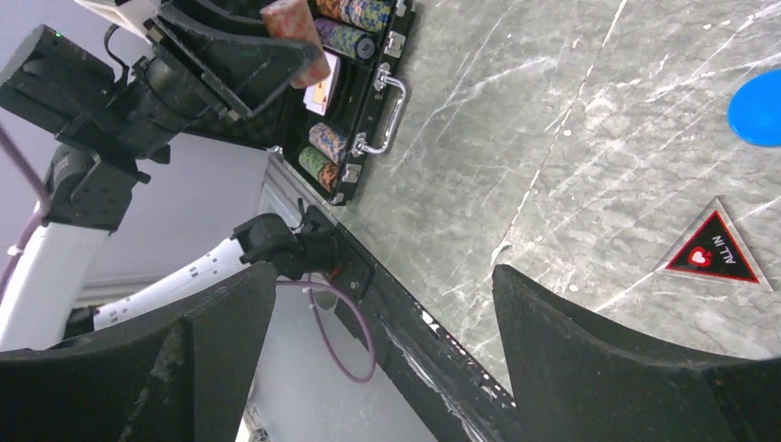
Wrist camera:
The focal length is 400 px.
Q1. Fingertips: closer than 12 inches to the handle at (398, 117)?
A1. no

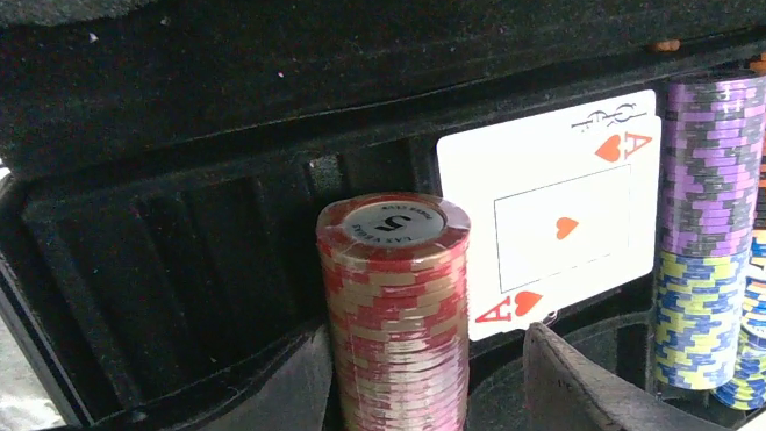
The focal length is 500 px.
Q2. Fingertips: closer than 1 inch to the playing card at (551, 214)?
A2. no

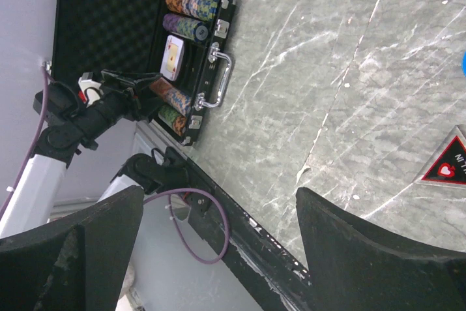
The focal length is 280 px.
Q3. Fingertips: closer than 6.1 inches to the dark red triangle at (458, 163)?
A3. no

